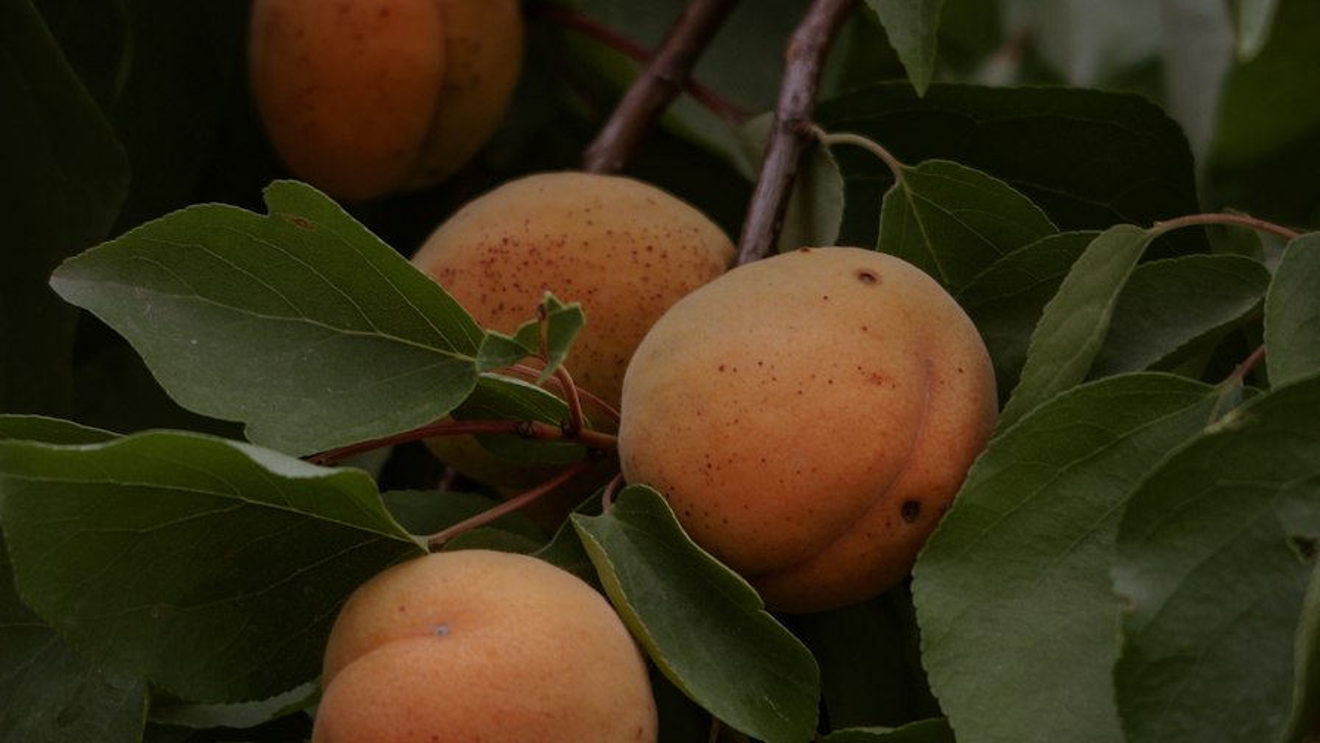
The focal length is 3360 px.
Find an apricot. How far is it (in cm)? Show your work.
Pixel: (809, 417)
Endpoints: (628, 479), (983, 342)
Size in the image = √((983 − 628)² + (479 − 342)²) = 381 px
True size ≈ 4.6 cm
Depth = focal length × true size / size in the image = 3360 × 4.6 / 381 = 40.6 cm
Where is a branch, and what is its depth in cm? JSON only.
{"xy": [794, 117], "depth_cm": 47.1}
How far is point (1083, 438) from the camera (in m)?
0.391
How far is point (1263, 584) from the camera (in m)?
0.361
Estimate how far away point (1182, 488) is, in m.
0.362
